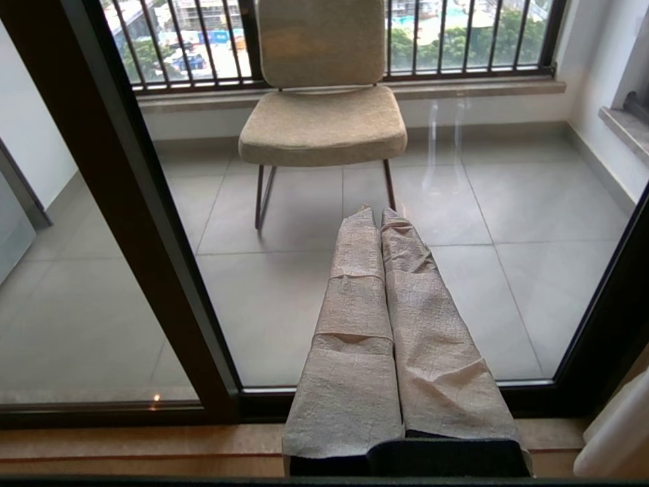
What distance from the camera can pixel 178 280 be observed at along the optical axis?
0.818 metres

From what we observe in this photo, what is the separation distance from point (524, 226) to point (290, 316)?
31.71 inches

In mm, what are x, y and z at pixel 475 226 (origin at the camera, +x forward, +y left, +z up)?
(1441, -499, 53)

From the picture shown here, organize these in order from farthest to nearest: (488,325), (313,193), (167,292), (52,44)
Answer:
1. (313,193)
2. (488,325)
3. (167,292)
4. (52,44)

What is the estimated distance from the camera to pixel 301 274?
1.407 meters

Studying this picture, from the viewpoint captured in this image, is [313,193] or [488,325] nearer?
[488,325]

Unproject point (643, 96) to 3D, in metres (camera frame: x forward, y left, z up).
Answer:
(1.263, -0.939, 0.432)

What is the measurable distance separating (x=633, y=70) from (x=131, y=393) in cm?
171.0

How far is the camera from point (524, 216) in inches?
56.91

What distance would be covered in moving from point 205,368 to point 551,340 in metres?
0.874

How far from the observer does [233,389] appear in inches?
43.12

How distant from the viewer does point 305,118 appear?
1.408m

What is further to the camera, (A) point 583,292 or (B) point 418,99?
(B) point 418,99

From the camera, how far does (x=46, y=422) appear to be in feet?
3.828

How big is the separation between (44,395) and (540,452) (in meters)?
1.318

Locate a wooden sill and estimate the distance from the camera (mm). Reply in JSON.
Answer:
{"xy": [76, 446], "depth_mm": 1127}

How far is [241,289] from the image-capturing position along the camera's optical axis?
1.399 m

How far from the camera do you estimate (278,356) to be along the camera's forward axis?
1204mm
